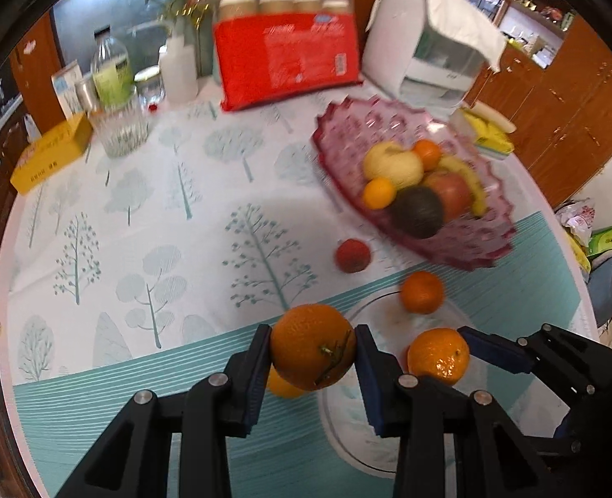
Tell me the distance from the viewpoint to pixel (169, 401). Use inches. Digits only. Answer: 2.6
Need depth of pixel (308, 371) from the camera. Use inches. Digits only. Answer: 3.8
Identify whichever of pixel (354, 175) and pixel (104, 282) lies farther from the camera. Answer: pixel (354, 175)
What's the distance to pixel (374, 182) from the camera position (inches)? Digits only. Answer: 10.2
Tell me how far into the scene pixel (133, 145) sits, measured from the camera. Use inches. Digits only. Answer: 11.9
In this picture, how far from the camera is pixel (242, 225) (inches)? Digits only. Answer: 10.5
